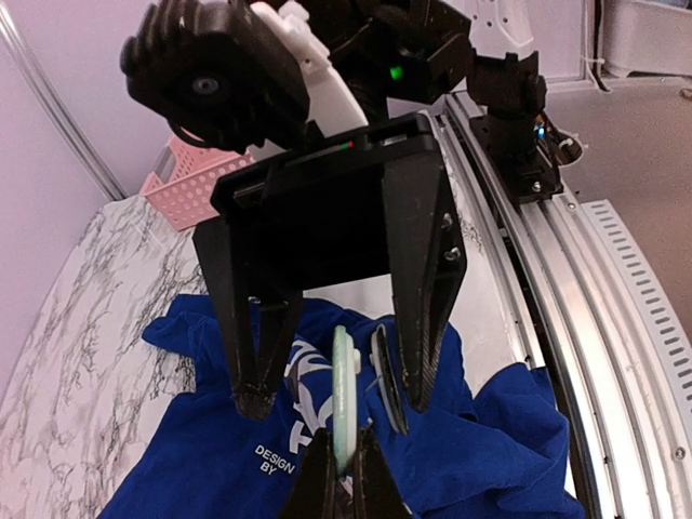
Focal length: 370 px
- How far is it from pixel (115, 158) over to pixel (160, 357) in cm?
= 55.2
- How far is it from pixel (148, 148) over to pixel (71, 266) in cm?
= 28.7
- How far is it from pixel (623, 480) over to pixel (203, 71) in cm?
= 33.0
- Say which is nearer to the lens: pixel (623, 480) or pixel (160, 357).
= pixel (623, 480)
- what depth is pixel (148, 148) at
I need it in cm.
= 67.7
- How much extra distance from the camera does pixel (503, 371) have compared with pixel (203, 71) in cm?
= 17.2
